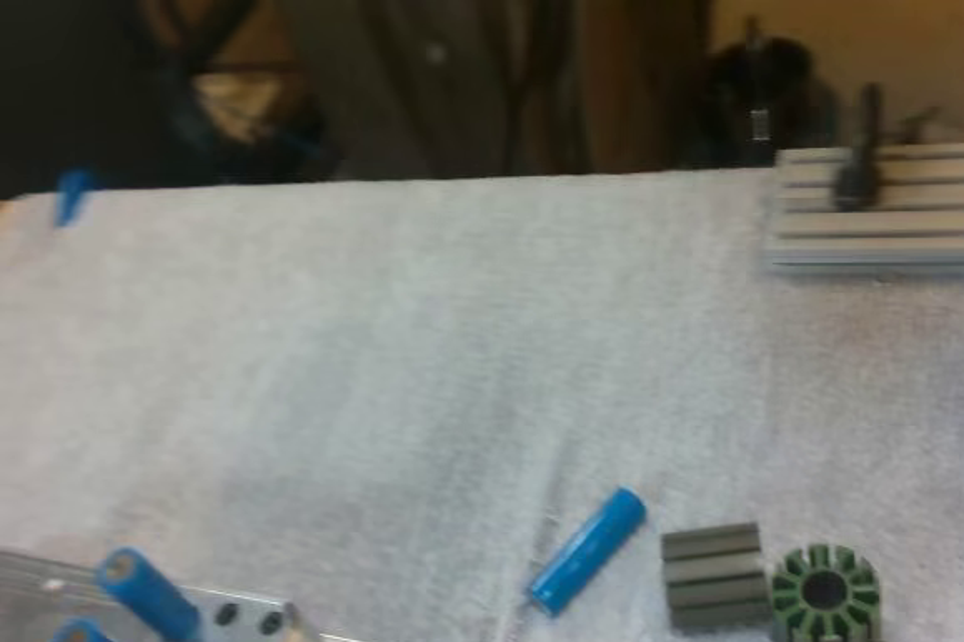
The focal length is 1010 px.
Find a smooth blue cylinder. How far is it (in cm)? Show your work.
Location: (620, 516)
Edges: (538, 605), (637, 496)
Apparent size = √((637 − 538)² + (605 − 496)²) = 147 px
Physical size ≈ 6.7 cm
Depth = focal length × physical size ÷ apparent size = 1010 × 6.7 ÷ 147 = 46.0 cm
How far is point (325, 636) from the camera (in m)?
0.439
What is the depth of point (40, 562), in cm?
45.8
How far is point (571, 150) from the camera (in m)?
1.443
